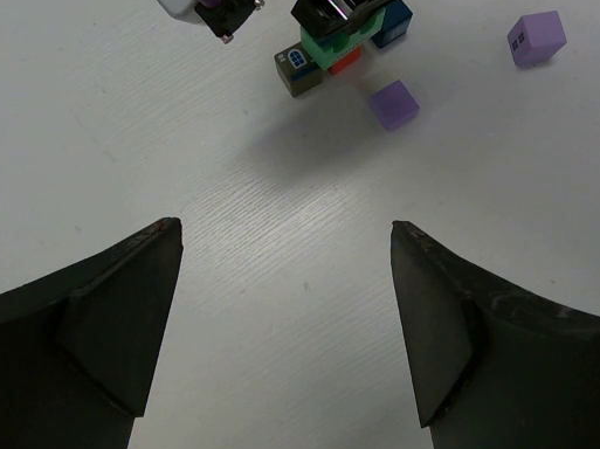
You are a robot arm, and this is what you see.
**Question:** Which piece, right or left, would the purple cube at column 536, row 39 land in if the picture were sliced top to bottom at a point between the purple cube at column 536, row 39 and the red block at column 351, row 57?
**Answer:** right

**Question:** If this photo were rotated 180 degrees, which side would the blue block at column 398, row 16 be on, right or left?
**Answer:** left

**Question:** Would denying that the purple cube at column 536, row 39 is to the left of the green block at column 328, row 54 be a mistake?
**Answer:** no

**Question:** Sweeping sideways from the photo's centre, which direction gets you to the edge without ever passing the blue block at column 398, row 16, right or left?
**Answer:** left

